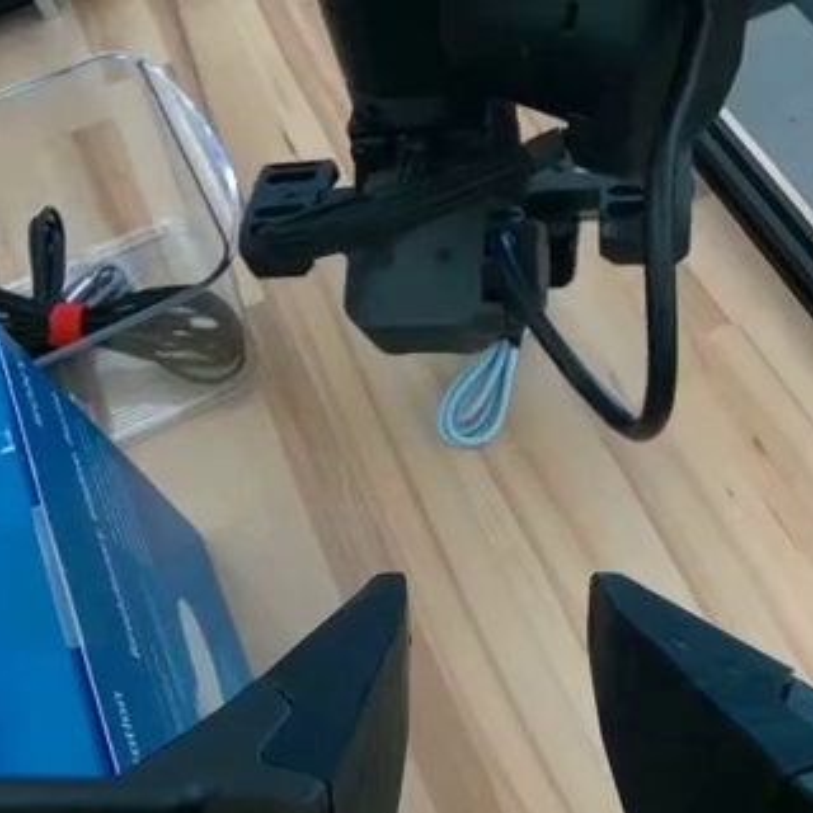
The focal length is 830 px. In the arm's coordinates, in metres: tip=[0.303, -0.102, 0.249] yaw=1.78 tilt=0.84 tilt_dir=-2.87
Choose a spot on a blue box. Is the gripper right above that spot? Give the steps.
Blue box: pixel (16, 638)
Spot straight below the gripper: (506, 796)
Offset right in the image ≈ -0.109 m
Offset up in the image ≈ 0.016 m
Image right, in the arm's axes = (cos(yaw), sin(yaw)) = (cos(1.78), sin(1.78)) = (-0.208, 0.978)
Image up, in the arm's axes = (-sin(yaw), cos(yaw)) = (-0.978, -0.208)
Move = offset right × image right + offset up × image up = -0.109 × (-0.208, 0.978) + 0.016 × (-0.978, -0.208) = (0.007, -0.110) m
Goal = tip + move = (0.303, -0.102) + (0.007, -0.110) = (0.310, -0.212) m
Length of the move = √(0.007² + (-0.110)²) = 0.110 m
Lined up (within 0.02 m)? 0.110 ≥ 0.02, so no
